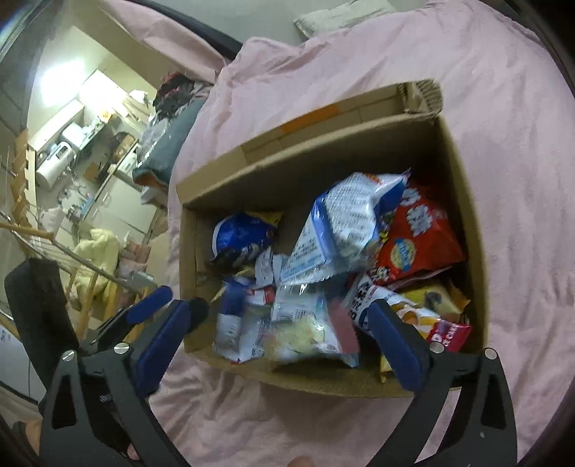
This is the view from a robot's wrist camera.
Query: distance from camera to the surface at (344, 75) (millimetres)? Roughly is fine. Format: JSON
Result: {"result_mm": 478}
Query: distance from camera to the surface at (434, 380) (millimetres)? Roughly is fine. Format: JSON
Result: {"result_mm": 47}
Query: distance from camera to the surface at (200, 317) (millimetres)? Roughly is fine. Format: JSON
Result: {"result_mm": 136}
